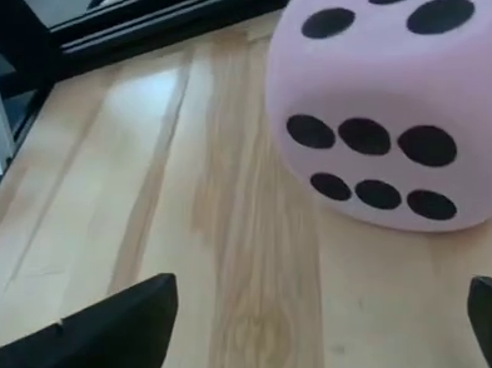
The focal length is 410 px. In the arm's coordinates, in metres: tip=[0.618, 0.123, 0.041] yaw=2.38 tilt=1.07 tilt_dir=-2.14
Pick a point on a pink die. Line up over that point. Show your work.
Pink die: at (402, 70)
Going straight down, the gripper lands at: (360, 350)
Error right in the picture ≈ 0.031 m
Error up in the picture ≈ 0.042 m
Picture right, in the arm's axes = (cos(yaw), sin(yaw)) = (cos(2.38), sin(2.38)) = (-0.724, 0.690)
Picture up, in the arm's axes = (-sin(yaw), cos(yaw)) = (-0.690, -0.724)
Move = error right × picture right + error up × picture up = 0.031 × (-0.724, 0.690) + 0.042 × (-0.690, -0.724) = (-0.051, -0.009) m
Target = tip + move = (0.618, 0.123) + (-0.051, -0.009) = (0.567, 0.114) m
Length of the move = √((-0.051)² + (-0.009)²) = 0.052 m
Lined up before the move (within 0.02 m)? 0.052 ≥ 0.02, so no
